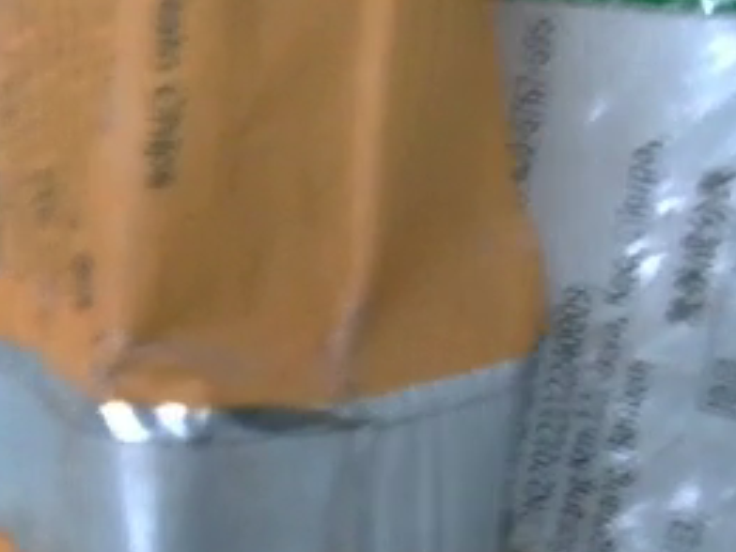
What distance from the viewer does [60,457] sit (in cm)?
7.3

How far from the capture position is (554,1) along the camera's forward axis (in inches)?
2.89

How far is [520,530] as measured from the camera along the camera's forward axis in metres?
0.078

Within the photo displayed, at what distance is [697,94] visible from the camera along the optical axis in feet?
0.228

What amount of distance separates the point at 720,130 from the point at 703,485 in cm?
2.2

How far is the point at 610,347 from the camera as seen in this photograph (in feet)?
0.239

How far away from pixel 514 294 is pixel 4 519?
0.045 metres

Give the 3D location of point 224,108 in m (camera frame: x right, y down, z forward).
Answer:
(-0.008, -0.009, 0.062)

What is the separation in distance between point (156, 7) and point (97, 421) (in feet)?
0.081

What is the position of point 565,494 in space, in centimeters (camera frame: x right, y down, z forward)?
(1.3, 1.5, 7.5)

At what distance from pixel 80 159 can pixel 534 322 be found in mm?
31

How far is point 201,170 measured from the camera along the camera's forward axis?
62mm

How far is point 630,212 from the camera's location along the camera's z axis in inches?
2.82

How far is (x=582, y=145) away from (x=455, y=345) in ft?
0.050

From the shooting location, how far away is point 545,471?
0.076 metres

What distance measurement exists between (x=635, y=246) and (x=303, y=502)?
0.086 ft

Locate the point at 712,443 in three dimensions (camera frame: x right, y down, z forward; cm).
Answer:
(2.1, 1.1, 7.0)

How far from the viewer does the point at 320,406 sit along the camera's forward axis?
0.212ft
